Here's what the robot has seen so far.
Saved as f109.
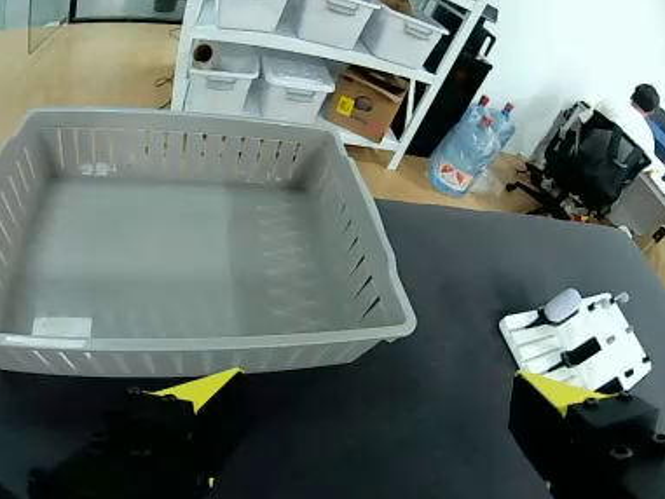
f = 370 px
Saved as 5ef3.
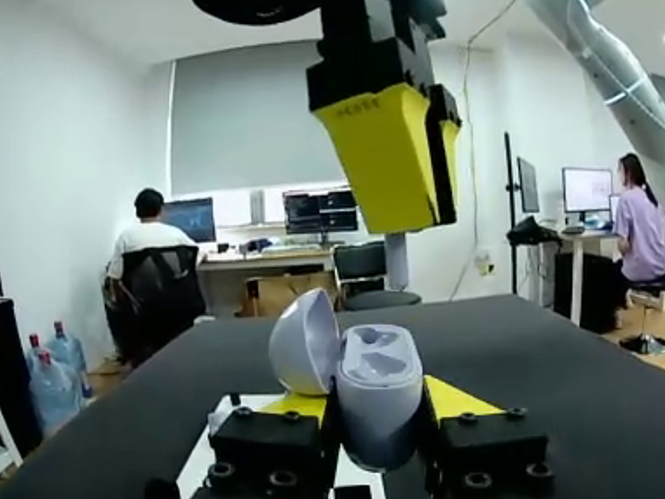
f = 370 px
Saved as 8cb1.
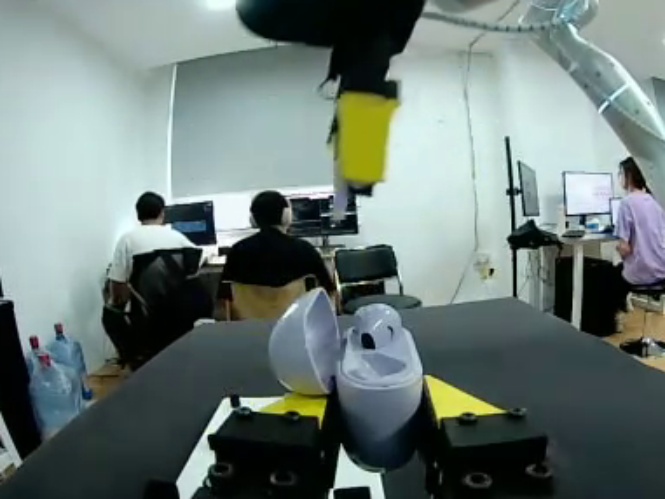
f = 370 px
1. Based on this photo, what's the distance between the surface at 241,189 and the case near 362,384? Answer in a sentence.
It's about 3.04 m.
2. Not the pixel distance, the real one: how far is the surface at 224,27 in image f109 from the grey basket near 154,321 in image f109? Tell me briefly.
Somewhere around 1.28 m.
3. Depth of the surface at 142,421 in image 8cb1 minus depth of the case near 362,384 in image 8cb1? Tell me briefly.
Roughly 0.24 m farther from the camera.
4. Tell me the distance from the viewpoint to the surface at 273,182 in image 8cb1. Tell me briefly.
Approximately 2.97 m.
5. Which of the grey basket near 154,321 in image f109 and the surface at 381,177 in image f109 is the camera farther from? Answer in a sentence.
The farther one is the surface at 381,177 in image f109.
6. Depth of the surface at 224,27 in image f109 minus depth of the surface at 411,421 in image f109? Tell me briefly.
Roughly 0.88 m.
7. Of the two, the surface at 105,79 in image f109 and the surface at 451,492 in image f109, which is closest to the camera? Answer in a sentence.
The surface at 451,492 in image f109 sits closer.
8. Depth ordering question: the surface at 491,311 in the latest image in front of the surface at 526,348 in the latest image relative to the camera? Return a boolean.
False
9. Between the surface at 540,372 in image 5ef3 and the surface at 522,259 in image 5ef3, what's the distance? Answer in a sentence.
They're about 2.67 m apart.
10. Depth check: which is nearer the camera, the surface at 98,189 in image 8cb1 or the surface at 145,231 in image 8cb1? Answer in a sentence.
The closer one is the surface at 145,231 in image 8cb1.
